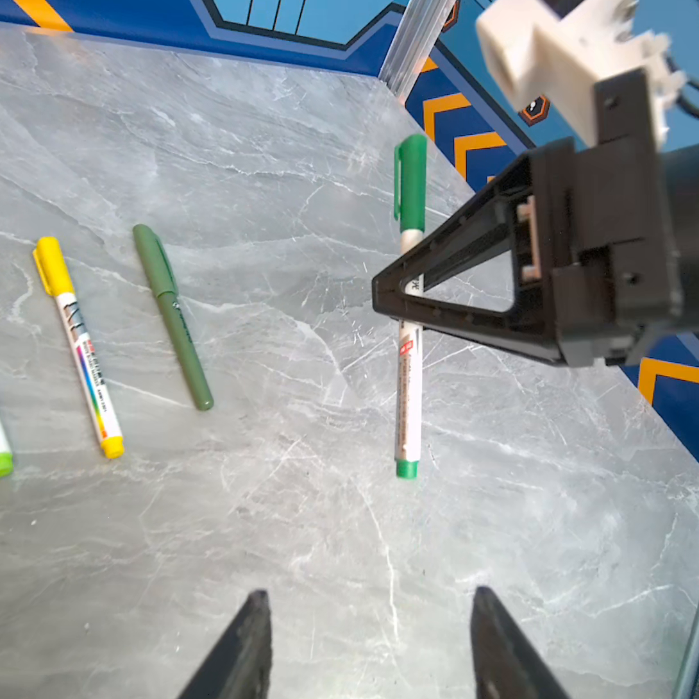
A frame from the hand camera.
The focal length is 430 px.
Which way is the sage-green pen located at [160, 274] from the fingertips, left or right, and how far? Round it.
I'd say 15 centimetres left.
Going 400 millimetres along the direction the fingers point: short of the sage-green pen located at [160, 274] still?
No.
